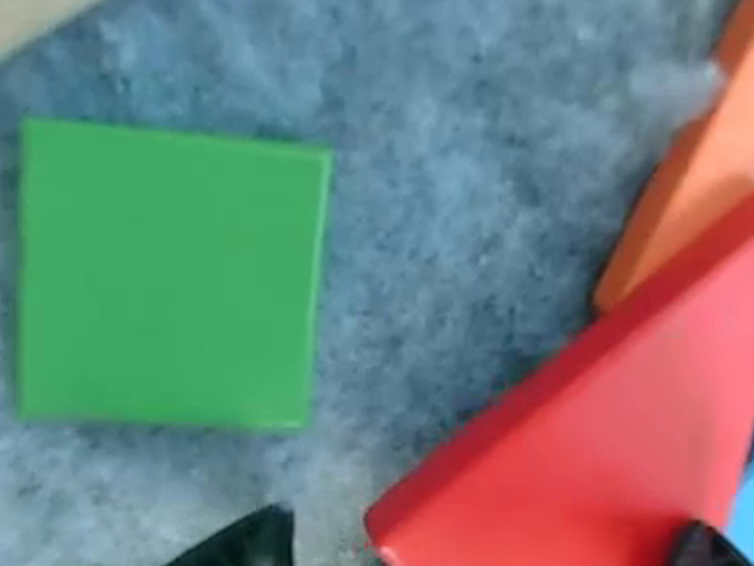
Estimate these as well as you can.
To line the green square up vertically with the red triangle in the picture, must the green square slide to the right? Yes
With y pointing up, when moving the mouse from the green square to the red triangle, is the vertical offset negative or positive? Negative
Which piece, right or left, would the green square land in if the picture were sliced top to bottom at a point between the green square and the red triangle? Left
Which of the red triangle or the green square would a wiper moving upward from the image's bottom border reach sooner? The red triangle
